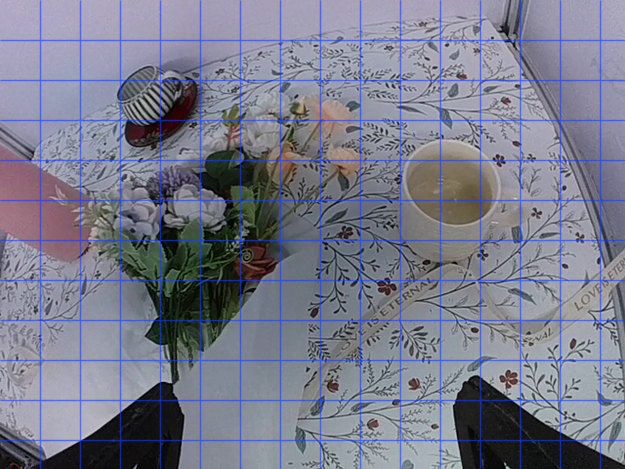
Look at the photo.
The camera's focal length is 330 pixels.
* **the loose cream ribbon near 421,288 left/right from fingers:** 0.11 metres to the right
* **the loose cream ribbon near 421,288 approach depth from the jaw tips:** 0.20 metres
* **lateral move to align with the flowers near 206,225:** 0.10 metres to the left
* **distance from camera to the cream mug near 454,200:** 0.34 metres
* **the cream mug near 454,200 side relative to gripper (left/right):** right
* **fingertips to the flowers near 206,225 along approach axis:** 0.20 metres
